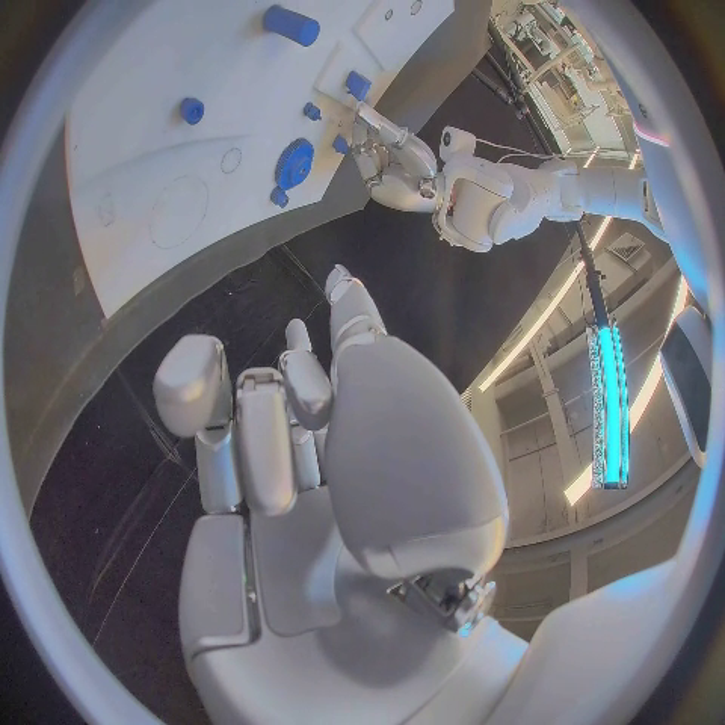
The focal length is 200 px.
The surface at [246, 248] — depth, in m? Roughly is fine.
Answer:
0.28 meters
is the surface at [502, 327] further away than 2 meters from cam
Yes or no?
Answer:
no
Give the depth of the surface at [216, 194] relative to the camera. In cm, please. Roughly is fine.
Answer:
15 centimeters
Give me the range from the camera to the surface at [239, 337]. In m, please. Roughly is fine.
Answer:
0.72 meters
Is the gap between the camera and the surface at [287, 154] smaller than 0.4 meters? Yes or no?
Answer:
yes
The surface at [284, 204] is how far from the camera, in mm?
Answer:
242 millimeters
